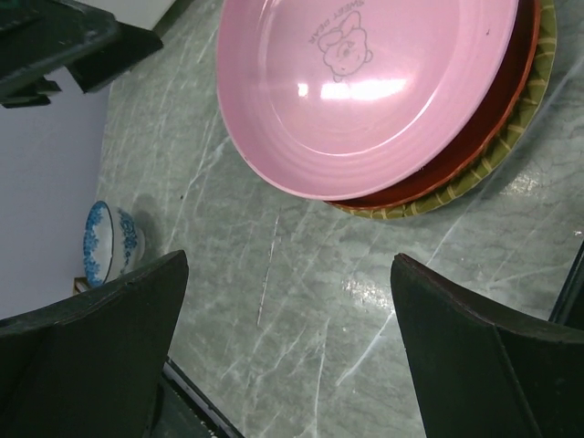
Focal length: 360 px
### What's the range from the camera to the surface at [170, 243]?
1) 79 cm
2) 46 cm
2

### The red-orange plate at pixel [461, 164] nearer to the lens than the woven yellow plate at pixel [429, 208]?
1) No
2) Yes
2

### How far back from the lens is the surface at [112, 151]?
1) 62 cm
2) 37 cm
1

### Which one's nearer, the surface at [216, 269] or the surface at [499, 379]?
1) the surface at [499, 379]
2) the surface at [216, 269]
1

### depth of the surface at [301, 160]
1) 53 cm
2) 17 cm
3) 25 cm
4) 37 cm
3

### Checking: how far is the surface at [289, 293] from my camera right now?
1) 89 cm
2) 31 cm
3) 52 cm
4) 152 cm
2

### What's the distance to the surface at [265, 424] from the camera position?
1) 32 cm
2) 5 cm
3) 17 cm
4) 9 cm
1

